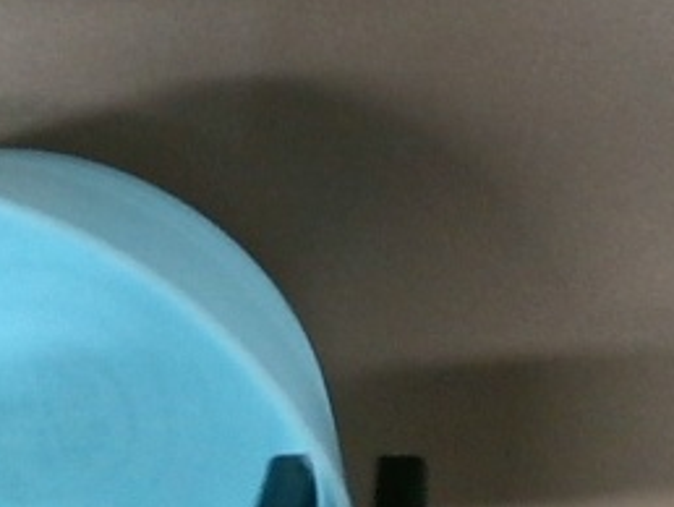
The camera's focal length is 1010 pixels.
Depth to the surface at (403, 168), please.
15.8 centimeters

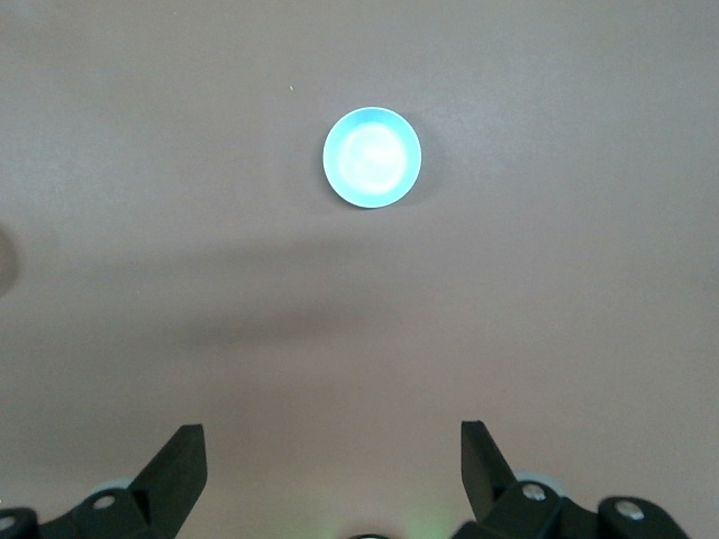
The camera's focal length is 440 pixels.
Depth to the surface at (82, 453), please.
67.5 centimeters

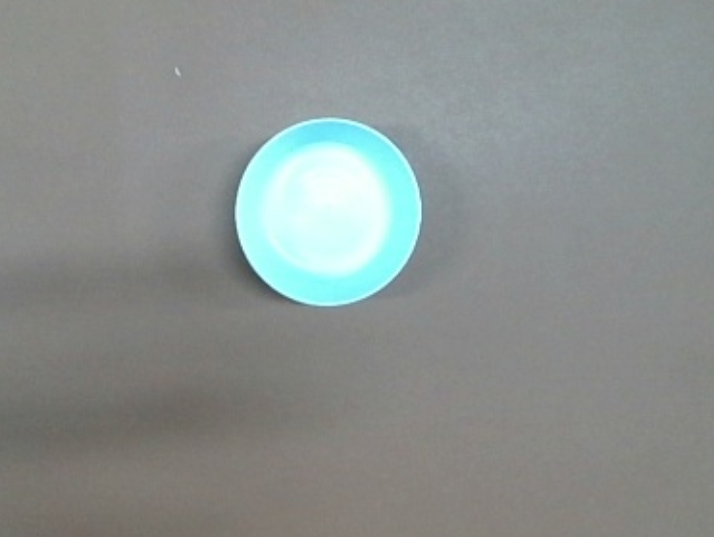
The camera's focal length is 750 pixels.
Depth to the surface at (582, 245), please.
54.5 centimeters

